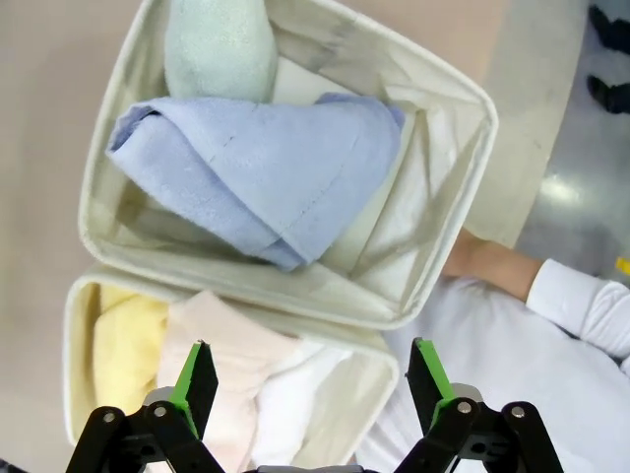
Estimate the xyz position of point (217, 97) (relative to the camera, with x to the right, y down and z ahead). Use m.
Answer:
(-0.062, -0.093, 0.207)

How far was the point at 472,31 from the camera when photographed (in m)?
0.342

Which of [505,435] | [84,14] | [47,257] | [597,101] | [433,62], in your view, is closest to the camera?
[505,435]

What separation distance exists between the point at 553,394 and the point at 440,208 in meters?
0.222

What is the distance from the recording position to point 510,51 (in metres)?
1.218

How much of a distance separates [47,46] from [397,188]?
41.8 centimetres

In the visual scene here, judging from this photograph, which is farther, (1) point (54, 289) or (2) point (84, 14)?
(1) point (54, 289)

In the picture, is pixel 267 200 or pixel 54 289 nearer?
pixel 267 200

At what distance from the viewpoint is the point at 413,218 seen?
0.358m

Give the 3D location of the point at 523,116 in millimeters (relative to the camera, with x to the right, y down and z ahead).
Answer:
(918, -570, 1327)

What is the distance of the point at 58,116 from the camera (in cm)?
28.8

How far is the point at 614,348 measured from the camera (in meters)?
0.276

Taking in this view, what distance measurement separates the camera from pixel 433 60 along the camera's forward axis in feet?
0.756

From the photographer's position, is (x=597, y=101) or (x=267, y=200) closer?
(x=267, y=200)

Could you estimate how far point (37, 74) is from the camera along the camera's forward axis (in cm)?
26.6

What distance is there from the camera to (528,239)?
153.8 centimetres

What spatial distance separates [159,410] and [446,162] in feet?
1.042

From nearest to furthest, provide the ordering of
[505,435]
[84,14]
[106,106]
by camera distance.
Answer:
[505,435] → [106,106] → [84,14]

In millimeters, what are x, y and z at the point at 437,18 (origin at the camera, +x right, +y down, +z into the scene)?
(138, -257, 331)

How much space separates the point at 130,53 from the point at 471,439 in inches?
10.08

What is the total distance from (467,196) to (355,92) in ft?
0.497

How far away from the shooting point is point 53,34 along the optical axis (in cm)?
25.6

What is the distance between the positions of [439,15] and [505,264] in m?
0.316
